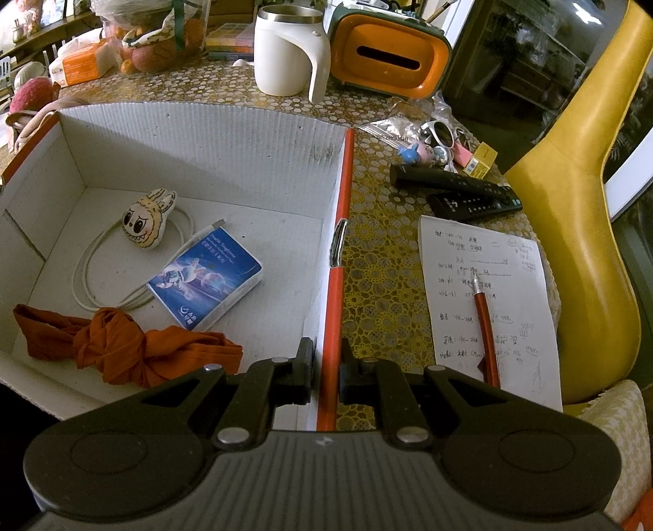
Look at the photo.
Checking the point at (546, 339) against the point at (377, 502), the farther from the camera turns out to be the point at (546, 339).
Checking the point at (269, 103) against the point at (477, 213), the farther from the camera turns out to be the point at (269, 103).
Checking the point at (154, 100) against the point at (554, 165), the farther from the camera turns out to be the point at (554, 165).
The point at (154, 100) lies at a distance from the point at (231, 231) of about 303 mm.
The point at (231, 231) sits 264 mm from the camera.
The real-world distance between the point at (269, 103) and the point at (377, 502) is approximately 456 mm.
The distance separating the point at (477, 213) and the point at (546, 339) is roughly 173 mm.
